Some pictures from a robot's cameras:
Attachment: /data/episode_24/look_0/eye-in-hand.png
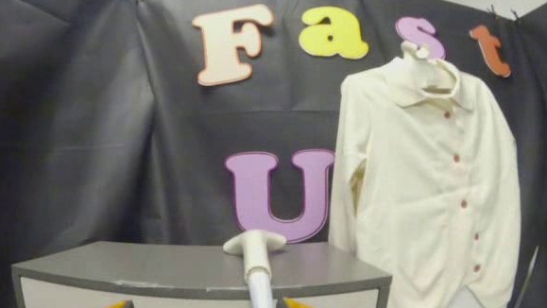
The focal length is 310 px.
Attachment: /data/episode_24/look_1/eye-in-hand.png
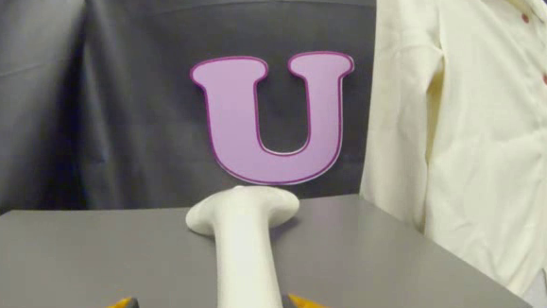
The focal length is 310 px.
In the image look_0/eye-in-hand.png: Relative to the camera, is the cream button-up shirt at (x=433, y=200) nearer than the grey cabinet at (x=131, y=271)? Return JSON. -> {"result": false}
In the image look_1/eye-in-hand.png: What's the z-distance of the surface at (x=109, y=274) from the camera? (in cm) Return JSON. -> {"result_cm": 18.1}
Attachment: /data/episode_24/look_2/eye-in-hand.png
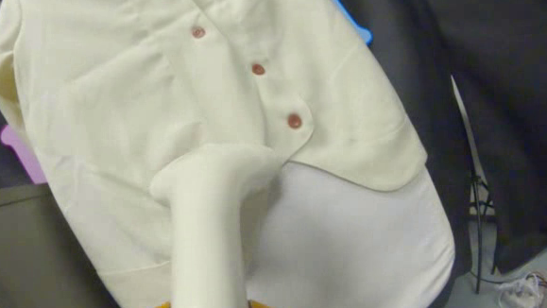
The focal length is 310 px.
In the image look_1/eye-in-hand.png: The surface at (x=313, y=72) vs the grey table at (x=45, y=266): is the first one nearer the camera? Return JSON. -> {"result": false}
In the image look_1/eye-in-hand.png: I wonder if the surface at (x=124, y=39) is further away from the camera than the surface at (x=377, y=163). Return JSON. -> {"result": true}
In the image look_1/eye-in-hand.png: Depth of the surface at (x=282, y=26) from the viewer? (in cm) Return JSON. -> {"result_cm": 58.6}
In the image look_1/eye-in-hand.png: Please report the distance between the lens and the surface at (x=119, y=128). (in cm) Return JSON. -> {"result_cm": 56.7}
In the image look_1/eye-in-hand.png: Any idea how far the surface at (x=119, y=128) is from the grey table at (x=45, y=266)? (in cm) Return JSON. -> {"result_cm": 44.3}
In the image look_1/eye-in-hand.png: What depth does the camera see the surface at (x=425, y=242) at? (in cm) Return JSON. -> {"result_cm": 23.5}
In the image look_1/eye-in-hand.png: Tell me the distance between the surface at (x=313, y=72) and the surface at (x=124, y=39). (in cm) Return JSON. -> {"result_cm": 39.5}
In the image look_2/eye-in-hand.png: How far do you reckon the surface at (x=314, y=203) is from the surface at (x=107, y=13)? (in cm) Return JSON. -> {"result_cm": 34.2}
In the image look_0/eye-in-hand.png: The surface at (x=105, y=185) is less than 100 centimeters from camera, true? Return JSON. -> {"result": true}
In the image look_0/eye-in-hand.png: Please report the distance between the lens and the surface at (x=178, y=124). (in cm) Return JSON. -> {"result_cm": 88.8}
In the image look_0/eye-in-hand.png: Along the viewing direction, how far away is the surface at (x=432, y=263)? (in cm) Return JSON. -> {"result_cm": 46.8}
